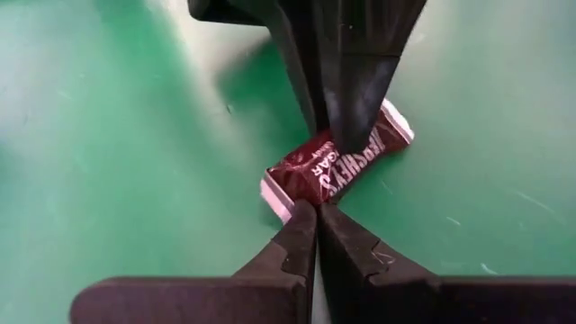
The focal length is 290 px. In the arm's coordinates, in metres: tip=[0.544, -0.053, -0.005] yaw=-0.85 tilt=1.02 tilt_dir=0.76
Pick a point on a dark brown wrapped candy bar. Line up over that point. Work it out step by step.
Dark brown wrapped candy bar: at (335, 166)
Going straight down, the gripper lands at: (317, 216)
Error right in the picture ~ 0.006 m
Error up in the picture ~ 0.012 m
Picture right, in the arm's axes = (cos(yaw), sin(yaw)) = (cos(-0.85), sin(-0.85)) = (0.660, -0.751)
Picture up, in the arm's axes = (-sin(yaw), cos(yaw)) = (0.751, 0.660)
Move = error right * picture right + error up * picture up = 0.006 * (0.660, -0.751) + 0.012 * (0.751, 0.660) = (0.013, 0.003) m
Goal = tip + move = (0.544, -0.053) + (0.013, 0.003) = (0.557, -0.050) m
Distance to move = sqrt(0.013**2 + 0.003**2) = 0.013 m
Lined up to begin with (within 0.02 m)? 0.013 < 0.02, so yes
